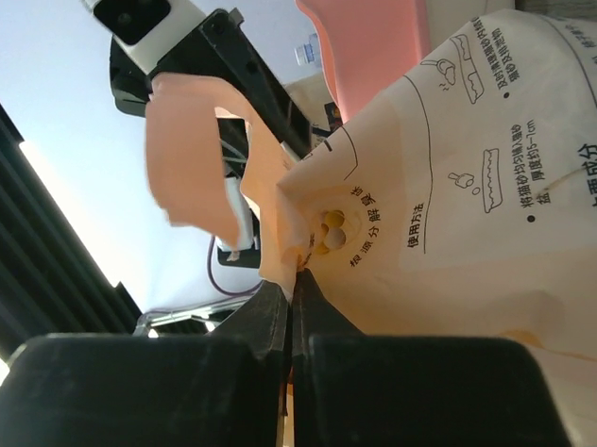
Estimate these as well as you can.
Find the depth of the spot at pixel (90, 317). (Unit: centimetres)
Roughly 222.7 centimetres from the viewpoint.
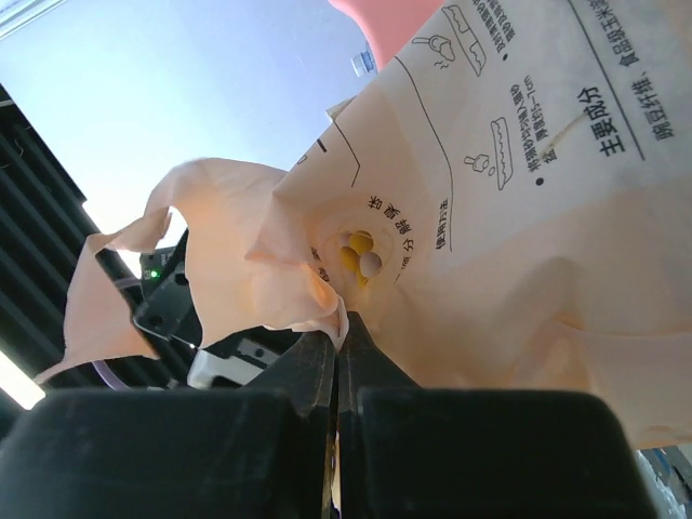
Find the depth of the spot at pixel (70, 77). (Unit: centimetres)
Roughly 92.6 centimetres from the viewpoint.
